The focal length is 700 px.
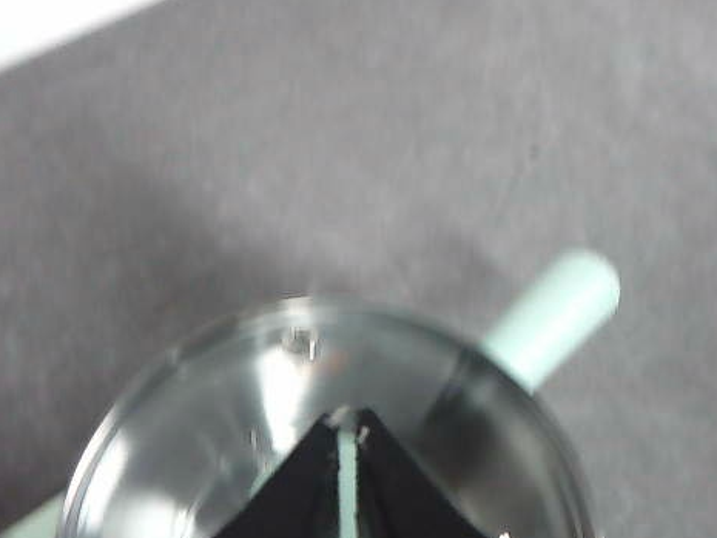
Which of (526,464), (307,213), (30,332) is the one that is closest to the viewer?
(526,464)

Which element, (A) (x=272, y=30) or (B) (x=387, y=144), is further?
(A) (x=272, y=30)

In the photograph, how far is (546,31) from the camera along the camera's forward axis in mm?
548

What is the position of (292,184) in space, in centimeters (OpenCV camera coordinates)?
(-4.3, -5.5, 45.5)

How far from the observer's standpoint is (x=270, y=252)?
1.399 feet

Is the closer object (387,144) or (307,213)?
(307,213)

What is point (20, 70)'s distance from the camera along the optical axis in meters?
0.492

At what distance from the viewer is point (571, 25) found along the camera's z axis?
0.553 m

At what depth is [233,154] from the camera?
46.4 cm

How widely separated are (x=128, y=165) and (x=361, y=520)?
385 millimetres

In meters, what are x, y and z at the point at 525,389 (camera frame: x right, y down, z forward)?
(0.055, 0.040, 0.232)

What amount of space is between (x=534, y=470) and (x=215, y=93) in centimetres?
36.1

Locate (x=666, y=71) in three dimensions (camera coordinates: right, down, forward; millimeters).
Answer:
(231, -148, 531)

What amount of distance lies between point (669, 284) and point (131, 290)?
1.061 ft

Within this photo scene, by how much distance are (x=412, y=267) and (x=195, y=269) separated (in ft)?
0.430

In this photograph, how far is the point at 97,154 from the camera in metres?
0.456

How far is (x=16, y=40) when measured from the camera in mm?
489

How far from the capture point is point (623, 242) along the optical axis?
447mm

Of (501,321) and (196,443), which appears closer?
(196,443)

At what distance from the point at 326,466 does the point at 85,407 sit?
30.6 centimetres

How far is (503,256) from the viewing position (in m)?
0.436

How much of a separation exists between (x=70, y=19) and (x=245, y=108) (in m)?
0.149

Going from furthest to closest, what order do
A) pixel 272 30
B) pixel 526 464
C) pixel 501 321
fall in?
1. pixel 272 30
2. pixel 501 321
3. pixel 526 464
